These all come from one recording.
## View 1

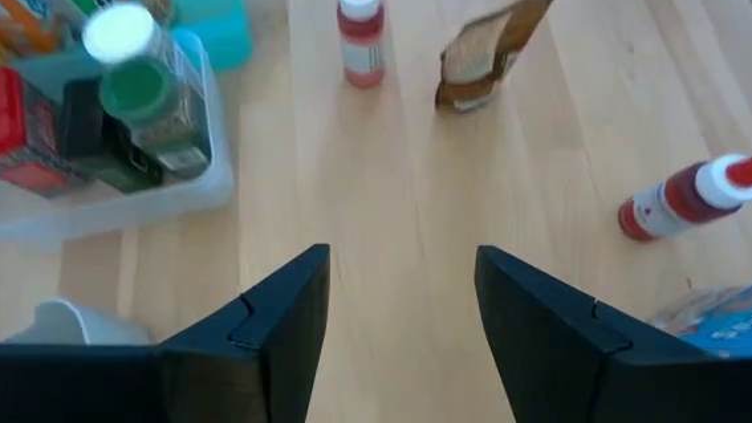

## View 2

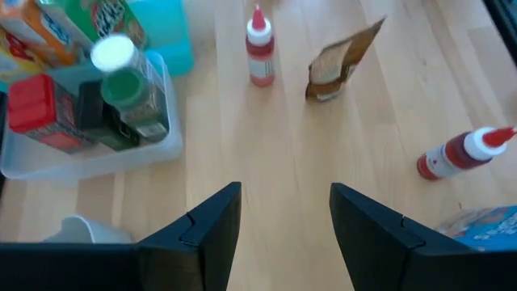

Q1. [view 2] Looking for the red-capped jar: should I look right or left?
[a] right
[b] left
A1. b

